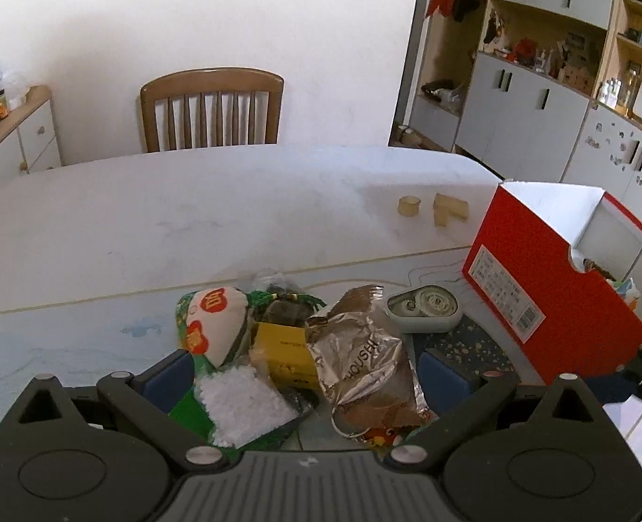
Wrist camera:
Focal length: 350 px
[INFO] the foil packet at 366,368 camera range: 171 mm
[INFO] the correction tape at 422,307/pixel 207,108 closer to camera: The correction tape at 422,307
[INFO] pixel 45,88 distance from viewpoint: 737 mm
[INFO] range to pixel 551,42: 1701 mm
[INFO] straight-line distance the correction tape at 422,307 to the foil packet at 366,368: 134 mm
